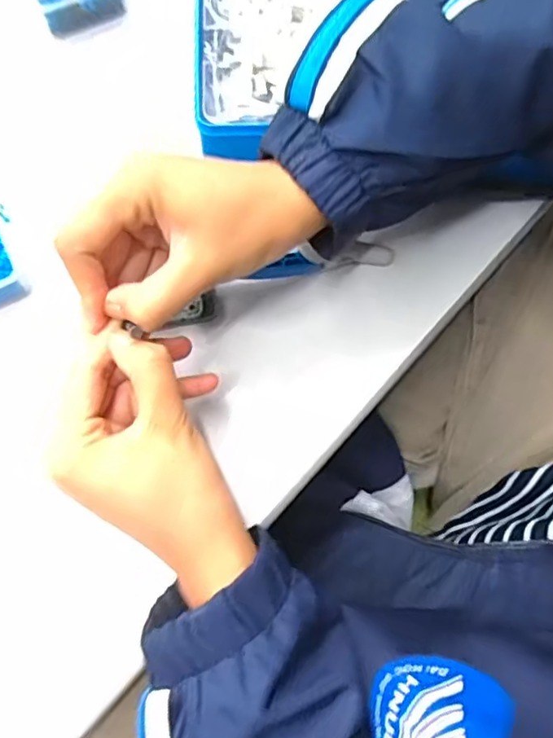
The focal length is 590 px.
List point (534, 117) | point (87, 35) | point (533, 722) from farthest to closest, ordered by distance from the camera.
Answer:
1. point (87, 35)
2. point (534, 117)
3. point (533, 722)

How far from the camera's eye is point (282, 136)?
0.279 metres

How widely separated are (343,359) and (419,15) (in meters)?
0.195

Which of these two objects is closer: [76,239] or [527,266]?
[76,239]

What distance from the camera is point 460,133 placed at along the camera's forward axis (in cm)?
27.9

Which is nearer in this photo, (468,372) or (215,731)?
(215,731)

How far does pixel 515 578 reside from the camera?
0.962 feet

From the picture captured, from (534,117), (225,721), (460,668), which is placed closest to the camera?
(460,668)

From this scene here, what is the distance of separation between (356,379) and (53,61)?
319 millimetres

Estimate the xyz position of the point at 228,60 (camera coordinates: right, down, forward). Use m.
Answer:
(-0.028, -0.181, 0.342)

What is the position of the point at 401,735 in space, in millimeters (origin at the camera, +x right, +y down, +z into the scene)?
(44, 128, 215)

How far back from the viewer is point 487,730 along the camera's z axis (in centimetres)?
19.2

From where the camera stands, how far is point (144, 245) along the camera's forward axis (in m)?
0.295

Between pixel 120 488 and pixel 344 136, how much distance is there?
187 millimetres

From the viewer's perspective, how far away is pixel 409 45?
268 mm

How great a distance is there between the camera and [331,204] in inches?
10.98

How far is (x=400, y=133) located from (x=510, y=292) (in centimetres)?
26.9

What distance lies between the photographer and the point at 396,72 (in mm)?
266

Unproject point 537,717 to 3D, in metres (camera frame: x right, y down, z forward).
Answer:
(0.080, 0.107, 0.191)

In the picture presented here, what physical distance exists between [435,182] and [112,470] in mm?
205

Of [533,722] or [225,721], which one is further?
[225,721]

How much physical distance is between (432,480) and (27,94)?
0.467 meters

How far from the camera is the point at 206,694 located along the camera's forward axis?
10.22 inches
